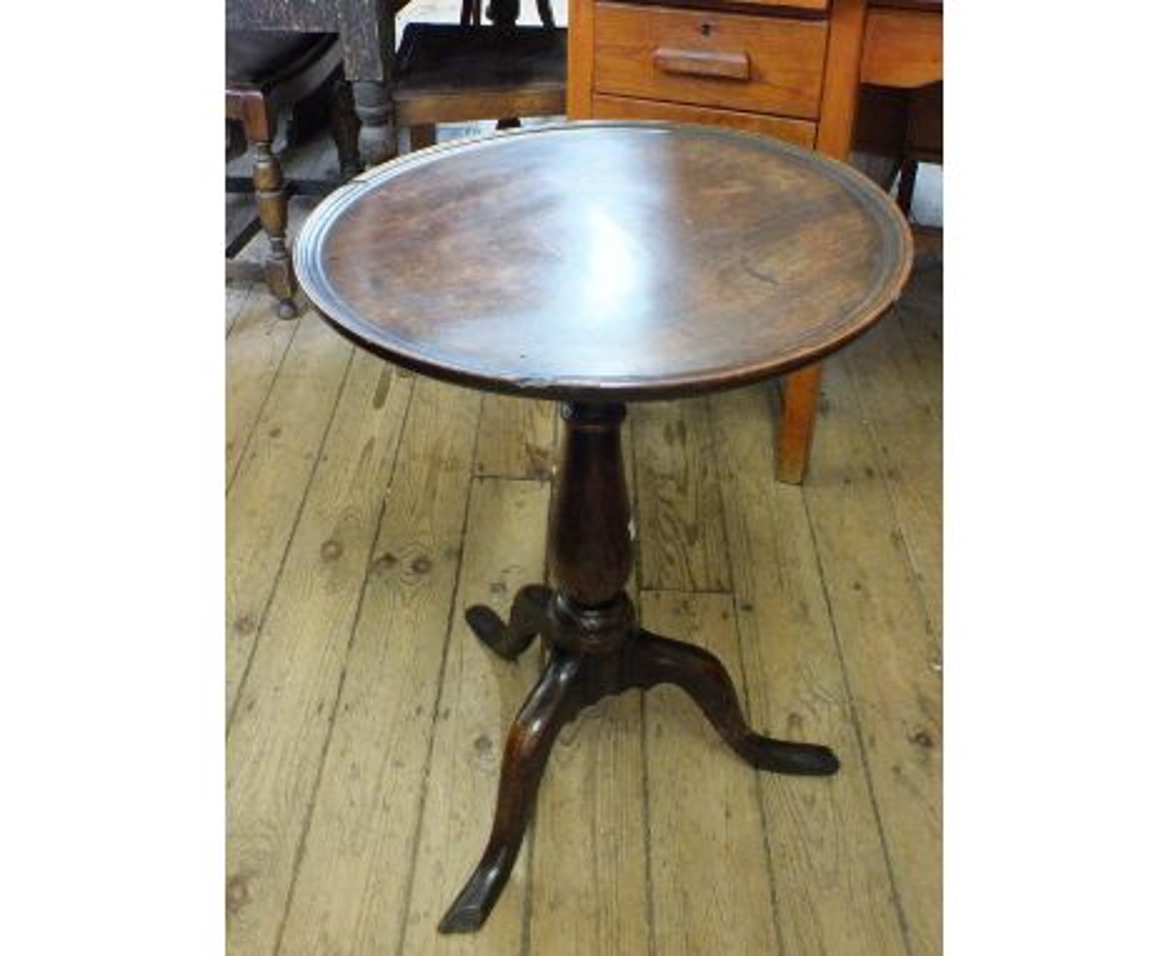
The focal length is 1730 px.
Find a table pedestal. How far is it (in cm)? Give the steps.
Location: (591, 649)
Endpoints: (481, 924), (621, 409)
Span in the image = √((621 − 481)² + (924 − 409)²) = 534 px
Physical span ≈ 58.8 cm
Depth = focal length × physical span / span in the image = 1730 × 58.8 / 534 = 190.5 cm
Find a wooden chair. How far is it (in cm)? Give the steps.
Location: (256, 111)
Endpoints: (278, 314), (288, 33)
Span in the image = √((288 − 278)² + (314 − 33)²) = 281 px
Physical span ≈ 45.3 cm
Depth = focal length × physical span / span in the image = 1730 × 45.3 / 281 = 278.9 cm
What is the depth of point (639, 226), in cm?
172.1
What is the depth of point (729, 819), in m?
1.975
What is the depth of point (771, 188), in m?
1.795
